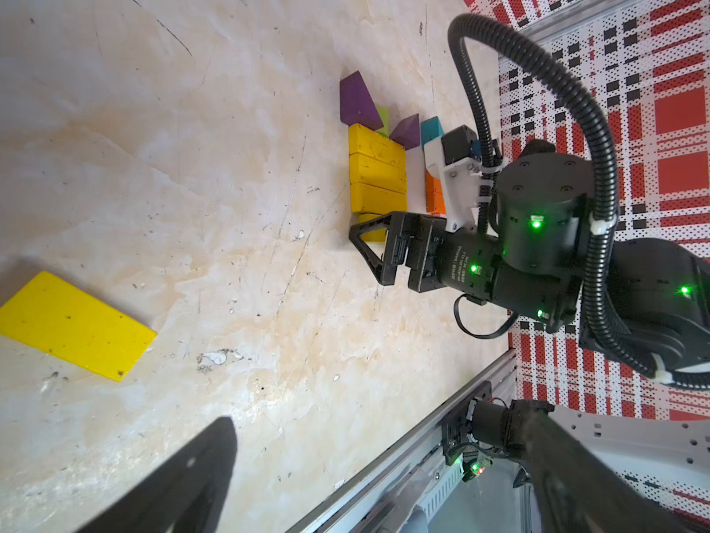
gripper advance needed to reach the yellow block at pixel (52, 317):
60 millimeters
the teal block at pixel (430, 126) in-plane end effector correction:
right: 74 millimeters; up: 57 millimeters
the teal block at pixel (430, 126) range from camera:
439 millimeters
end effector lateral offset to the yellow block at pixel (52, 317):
left: 164 millimeters
